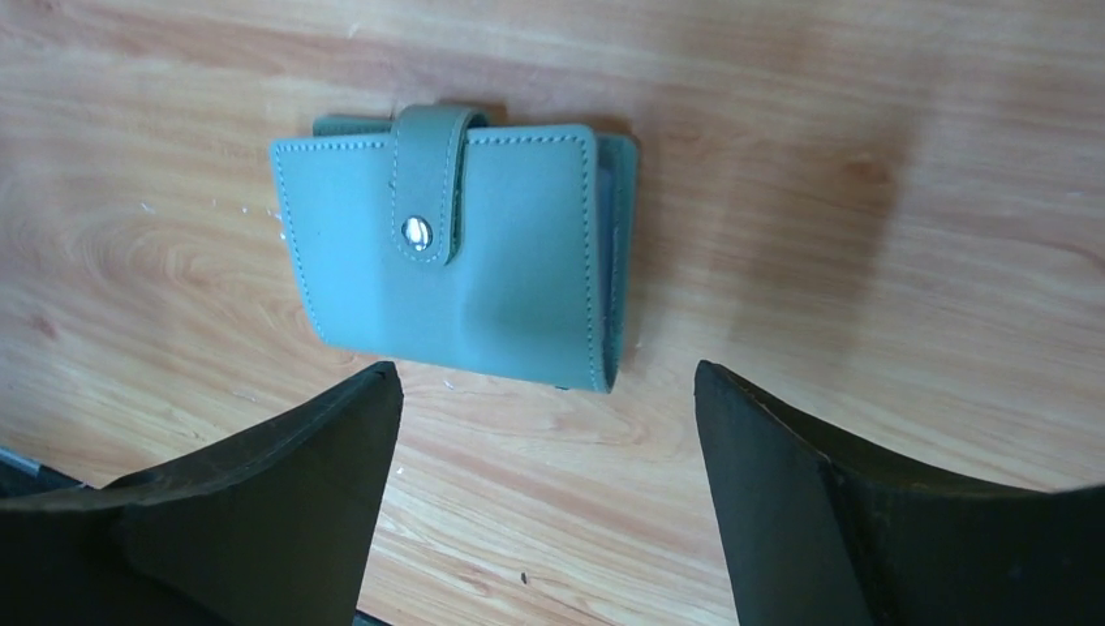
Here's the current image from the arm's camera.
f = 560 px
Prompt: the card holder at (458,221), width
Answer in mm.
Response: 78 millimetres

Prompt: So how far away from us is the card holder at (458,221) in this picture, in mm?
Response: 154 millimetres

